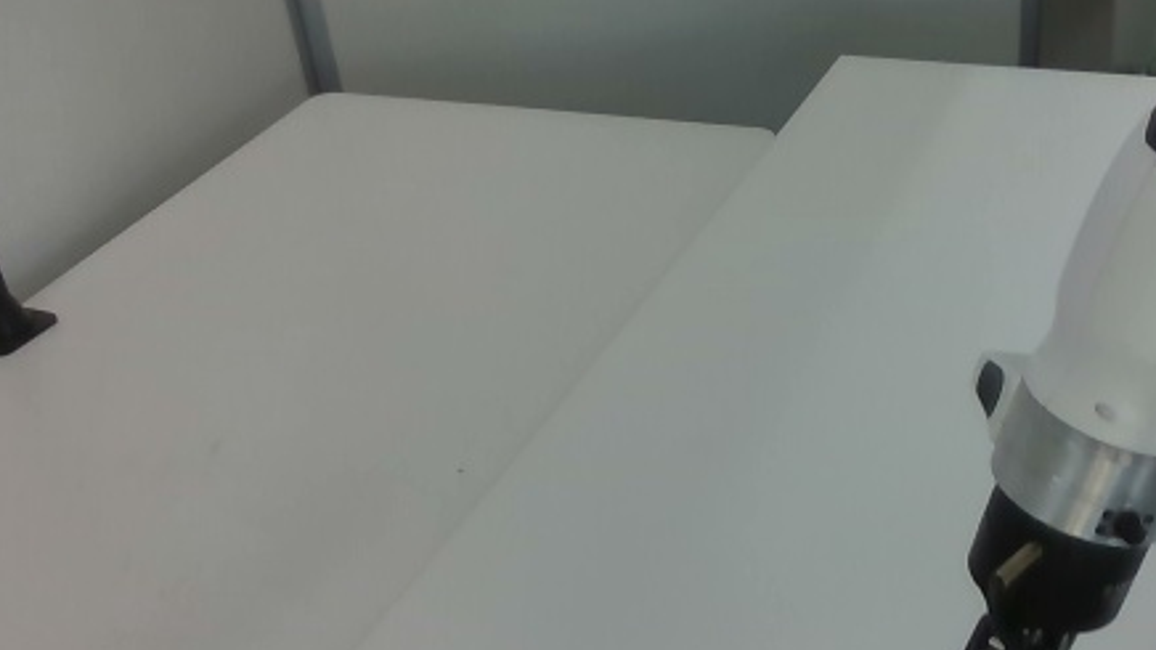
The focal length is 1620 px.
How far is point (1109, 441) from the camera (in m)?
0.667
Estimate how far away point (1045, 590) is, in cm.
71.4
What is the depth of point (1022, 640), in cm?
73.3
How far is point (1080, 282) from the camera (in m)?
0.655
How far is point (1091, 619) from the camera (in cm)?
72.4
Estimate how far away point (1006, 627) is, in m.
0.731
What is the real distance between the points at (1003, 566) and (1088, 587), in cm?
3.8
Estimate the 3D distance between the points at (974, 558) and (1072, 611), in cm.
5.2
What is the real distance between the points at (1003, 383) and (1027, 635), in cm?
11.6
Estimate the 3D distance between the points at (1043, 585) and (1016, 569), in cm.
1.4
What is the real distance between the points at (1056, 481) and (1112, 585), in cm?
6.4
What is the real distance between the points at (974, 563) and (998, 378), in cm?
8.7
